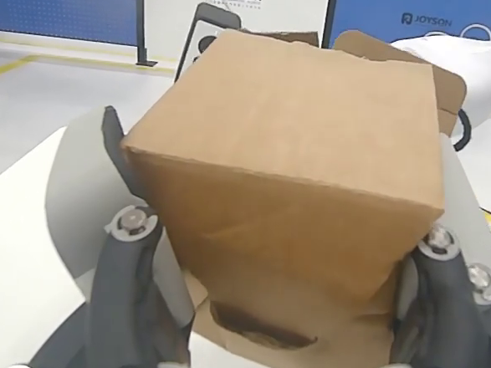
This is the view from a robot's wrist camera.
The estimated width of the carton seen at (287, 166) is 7cm.
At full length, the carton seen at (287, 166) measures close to 10cm.
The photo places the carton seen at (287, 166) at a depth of 9cm.
